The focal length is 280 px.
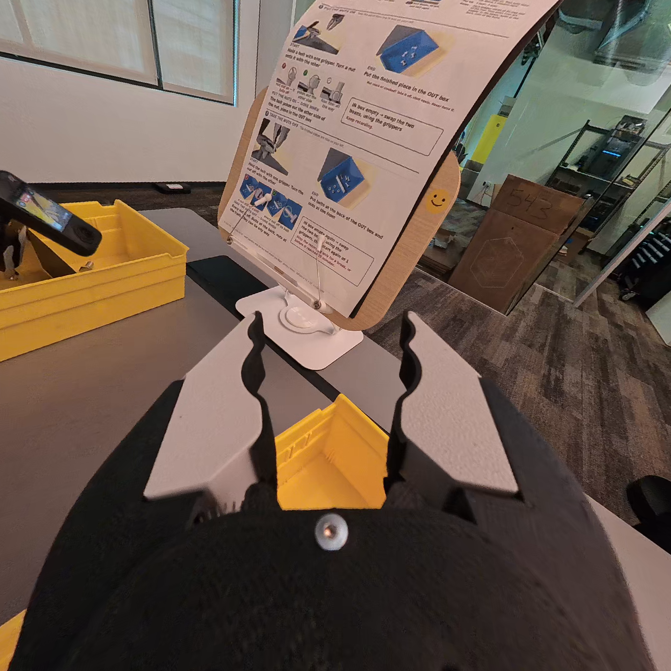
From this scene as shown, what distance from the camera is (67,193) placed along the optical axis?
219.6 centimetres

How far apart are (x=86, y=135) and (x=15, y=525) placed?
3027 mm

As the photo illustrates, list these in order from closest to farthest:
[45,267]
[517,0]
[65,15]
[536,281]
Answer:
[517,0]
[45,267]
[65,15]
[536,281]

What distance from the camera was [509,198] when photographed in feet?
7.01

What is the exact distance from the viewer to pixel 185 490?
2.39 inches

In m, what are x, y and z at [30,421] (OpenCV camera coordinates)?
(-0.339, 0.095, 0.313)

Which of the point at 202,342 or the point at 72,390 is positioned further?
the point at 202,342

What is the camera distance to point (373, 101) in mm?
326

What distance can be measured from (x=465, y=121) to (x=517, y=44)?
0.08 meters

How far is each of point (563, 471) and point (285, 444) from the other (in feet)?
0.81

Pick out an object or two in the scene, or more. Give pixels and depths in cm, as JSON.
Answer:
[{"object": "instruction board", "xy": [345, 145], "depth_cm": 34.7}, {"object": "grey worktop", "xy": [91, 399], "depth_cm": 34.6}]

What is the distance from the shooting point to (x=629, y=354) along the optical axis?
2514mm

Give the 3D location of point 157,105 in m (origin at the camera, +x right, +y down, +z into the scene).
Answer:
(-1.512, -1.958, 2.391)

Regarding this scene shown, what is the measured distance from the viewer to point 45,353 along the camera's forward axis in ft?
1.24

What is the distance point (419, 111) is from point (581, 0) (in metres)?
6.71

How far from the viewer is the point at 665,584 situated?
0.35 metres

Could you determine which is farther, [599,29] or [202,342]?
[599,29]

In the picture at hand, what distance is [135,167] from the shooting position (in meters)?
2.50
